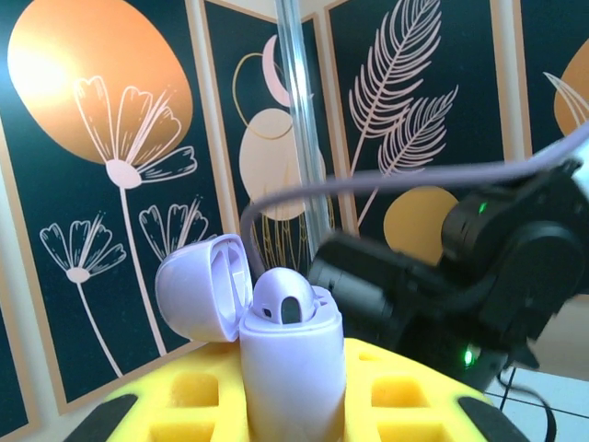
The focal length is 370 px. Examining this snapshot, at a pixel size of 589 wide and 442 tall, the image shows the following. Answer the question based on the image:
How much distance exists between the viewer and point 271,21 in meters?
0.824

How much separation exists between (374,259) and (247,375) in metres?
0.148

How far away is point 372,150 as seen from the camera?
2.577ft

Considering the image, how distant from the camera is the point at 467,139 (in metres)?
0.661

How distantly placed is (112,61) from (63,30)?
2.73 inches

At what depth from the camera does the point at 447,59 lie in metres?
0.656

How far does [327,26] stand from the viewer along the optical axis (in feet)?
2.615

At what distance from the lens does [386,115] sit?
0.751 meters

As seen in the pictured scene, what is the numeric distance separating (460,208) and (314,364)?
7.87 inches

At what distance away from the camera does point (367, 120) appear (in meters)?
0.778

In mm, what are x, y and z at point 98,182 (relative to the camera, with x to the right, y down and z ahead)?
(-283, -58, 525)

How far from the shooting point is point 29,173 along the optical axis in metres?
0.462

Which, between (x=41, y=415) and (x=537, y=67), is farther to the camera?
(x=537, y=67)

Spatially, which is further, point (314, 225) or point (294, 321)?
point (314, 225)

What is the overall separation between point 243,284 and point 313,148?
2.633ft

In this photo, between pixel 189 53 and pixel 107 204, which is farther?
pixel 189 53

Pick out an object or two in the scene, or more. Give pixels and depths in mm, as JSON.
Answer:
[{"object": "lilac case", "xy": [291, 367], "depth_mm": 62}]

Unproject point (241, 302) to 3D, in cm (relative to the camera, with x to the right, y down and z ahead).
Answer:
(-1.2, 1.8, 8.3)
